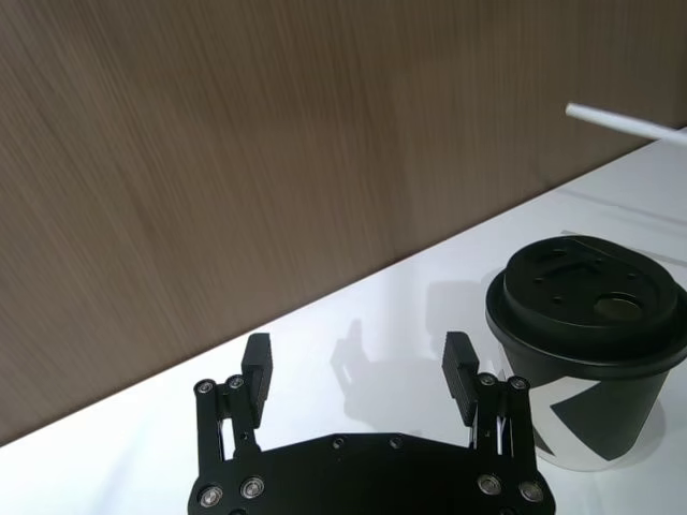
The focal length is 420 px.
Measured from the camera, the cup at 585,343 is 175 mm away.
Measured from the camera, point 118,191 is 310 mm away.
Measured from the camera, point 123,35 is 276 mm away.
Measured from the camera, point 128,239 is 325 mm away.
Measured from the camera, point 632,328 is 171 mm away.
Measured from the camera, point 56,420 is 352 mm away.
